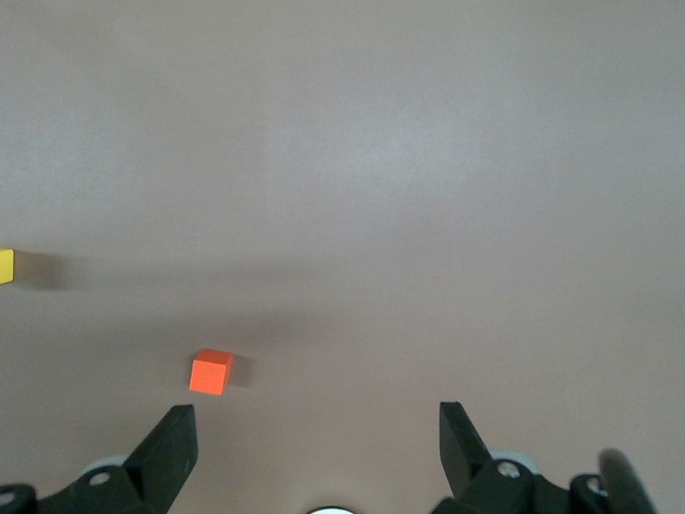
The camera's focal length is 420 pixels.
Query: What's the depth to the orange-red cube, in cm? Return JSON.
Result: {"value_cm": 62.1}
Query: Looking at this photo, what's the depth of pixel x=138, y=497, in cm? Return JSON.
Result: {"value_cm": 8.8}
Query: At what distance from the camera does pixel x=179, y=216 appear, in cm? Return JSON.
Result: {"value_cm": 63.6}
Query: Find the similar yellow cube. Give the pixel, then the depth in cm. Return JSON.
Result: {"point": [5, 266], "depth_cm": 61.8}
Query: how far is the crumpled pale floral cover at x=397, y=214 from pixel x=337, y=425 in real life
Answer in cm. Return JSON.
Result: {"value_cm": null}
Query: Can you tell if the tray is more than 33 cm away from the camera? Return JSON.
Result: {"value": null}
